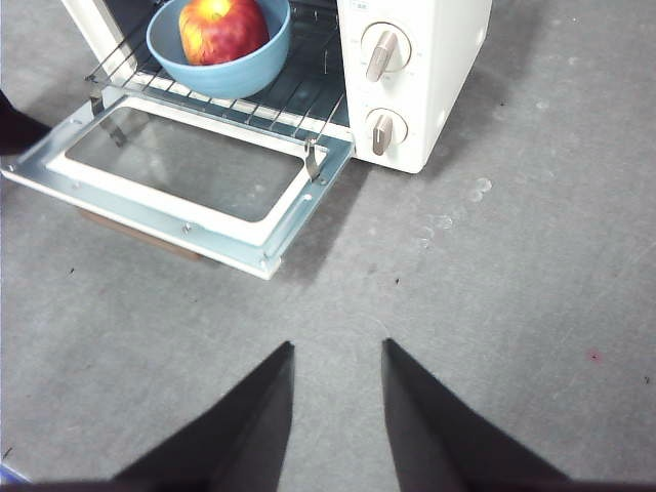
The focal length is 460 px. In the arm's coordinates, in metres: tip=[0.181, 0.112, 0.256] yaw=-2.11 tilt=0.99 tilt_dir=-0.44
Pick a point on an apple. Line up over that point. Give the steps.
Apple: at (223, 30)
Going straight down, the gripper lands at: (388, 488)
Error right in the picture ≈ -0.101 m
Error up in the picture ≈ 0.301 m
Picture right, in the arm's axes = (cos(yaw), sin(yaw)) = (cos(-2.11), sin(-2.11)) = (-0.513, -0.858)
Picture up, in the arm's axes = (-sin(yaw), cos(yaw)) = (0.858, -0.513)
Move = error right × picture right + error up × picture up = -0.101 × (-0.513, -0.858) + 0.301 × (0.858, -0.513) = (0.310, -0.068) m
Target = tip + move = (0.181, 0.112) + (0.310, -0.068) = (0.491, 0.044) m
Distance to move = √(0.310² + (-0.068)²) = 0.317 m
Lined up before moving (within 0.02 m)? 0.317 ≥ 0.02, so no
